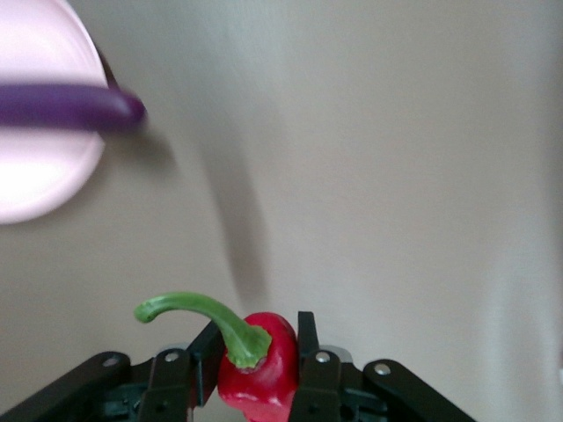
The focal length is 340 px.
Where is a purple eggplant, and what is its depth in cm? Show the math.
Pixel: (54, 105)
Edge pixels: (71, 130), (73, 84)
Span in pixels = sqrt((73 - 71)**2 + (130 - 84)**2) = 46 px
Actual span ~ 3.1 cm
Depth = focal length * actual span / span in pixels = 340 * 3.1 / 46 = 22.9 cm
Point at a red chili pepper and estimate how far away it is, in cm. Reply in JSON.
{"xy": [259, 371], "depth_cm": 12.6}
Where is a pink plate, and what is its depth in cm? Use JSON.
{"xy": [46, 43], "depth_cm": 27.4}
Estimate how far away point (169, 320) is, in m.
0.322
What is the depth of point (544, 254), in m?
0.335
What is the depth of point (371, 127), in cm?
30.7
